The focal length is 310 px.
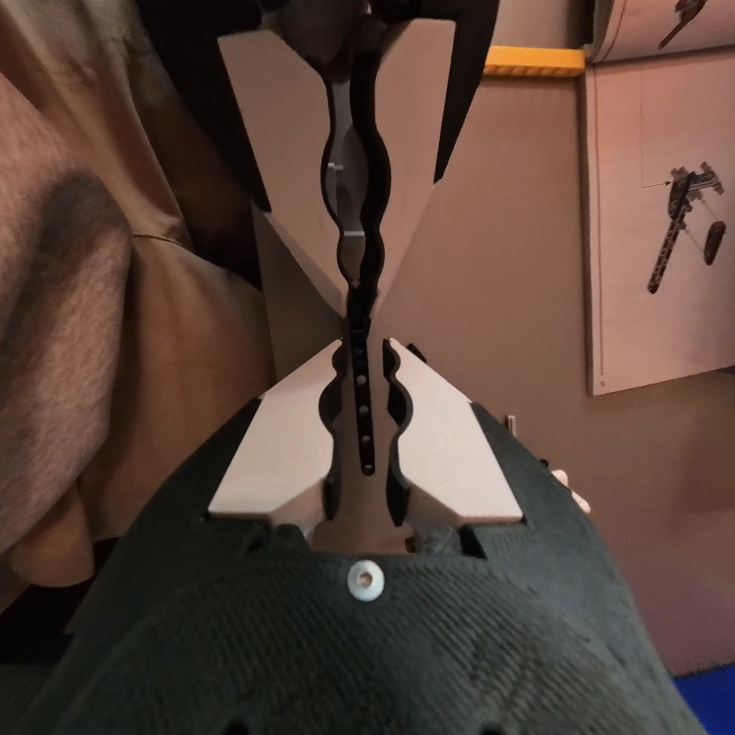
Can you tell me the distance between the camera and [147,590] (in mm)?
52

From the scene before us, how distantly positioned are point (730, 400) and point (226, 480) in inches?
12.91

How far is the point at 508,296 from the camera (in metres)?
0.190

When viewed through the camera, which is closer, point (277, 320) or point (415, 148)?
point (415, 148)

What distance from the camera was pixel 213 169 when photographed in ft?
0.694

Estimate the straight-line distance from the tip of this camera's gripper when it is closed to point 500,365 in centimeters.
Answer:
9.8

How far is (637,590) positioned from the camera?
24.8 cm

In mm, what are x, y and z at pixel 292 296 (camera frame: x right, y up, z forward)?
(-43, 41, 178)

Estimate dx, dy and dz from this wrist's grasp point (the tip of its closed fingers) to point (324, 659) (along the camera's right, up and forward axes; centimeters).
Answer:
(-0.6, -5.4, -11.1)

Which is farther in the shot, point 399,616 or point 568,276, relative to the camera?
point 568,276

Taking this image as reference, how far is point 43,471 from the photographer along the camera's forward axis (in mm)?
167

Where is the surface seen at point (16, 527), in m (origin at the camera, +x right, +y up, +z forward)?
(-0.197, -0.090, 0.173)

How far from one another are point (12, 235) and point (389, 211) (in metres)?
0.145

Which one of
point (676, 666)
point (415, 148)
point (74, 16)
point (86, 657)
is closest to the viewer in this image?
point (86, 657)

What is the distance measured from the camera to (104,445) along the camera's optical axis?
0.209m

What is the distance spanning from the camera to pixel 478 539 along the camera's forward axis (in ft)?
0.198

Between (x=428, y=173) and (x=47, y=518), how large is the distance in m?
0.291

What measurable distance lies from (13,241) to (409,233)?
0.504ft

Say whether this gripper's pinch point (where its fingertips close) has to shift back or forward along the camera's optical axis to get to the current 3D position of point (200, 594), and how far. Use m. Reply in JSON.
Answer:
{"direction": "back", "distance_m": 0.105}

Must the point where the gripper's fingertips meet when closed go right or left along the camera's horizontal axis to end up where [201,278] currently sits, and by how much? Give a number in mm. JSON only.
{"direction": "left", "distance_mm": 115}

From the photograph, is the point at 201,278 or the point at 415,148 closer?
the point at 415,148

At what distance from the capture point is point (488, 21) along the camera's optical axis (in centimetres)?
8.8

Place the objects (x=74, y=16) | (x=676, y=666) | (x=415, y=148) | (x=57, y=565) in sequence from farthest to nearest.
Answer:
(x=676, y=666) > (x=57, y=565) > (x=74, y=16) > (x=415, y=148)

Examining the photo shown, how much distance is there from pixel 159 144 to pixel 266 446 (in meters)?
0.229

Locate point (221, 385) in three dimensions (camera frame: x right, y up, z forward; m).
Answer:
(-0.103, -0.013, 0.217)

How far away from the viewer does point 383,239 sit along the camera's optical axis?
0.120 meters

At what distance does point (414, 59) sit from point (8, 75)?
236 millimetres
